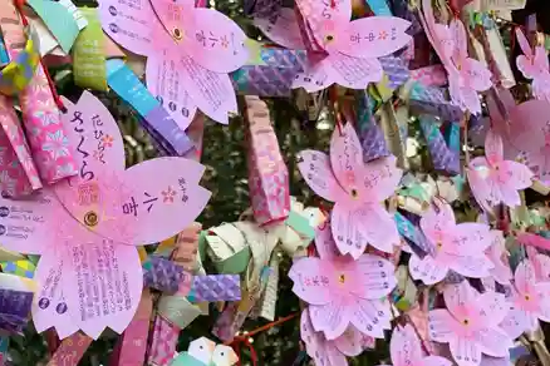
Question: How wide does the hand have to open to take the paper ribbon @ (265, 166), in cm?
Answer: The width across the paper ribbon @ (265, 166) works out to 2cm.

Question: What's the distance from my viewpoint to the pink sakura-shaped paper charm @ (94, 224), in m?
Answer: The depth of the pink sakura-shaped paper charm @ (94, 224) is 0.55m.

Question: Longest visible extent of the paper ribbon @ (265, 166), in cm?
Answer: The estimated length of the paper ribbon @ (265, 166) is 8cm.

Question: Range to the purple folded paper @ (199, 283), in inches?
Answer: The estimated depth of the purple folded paper @ (199, 283) from the camera is 24in.

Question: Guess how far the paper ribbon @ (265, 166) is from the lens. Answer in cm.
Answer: The paper ribbon @ (265, 166) sits 64cm from the camera.

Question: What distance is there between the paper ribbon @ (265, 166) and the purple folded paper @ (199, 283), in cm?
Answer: In the real scene, the paper ribbon @ (265, 166) and the purple folded paper @ (199, 283) are separated by 9cm, point to point.

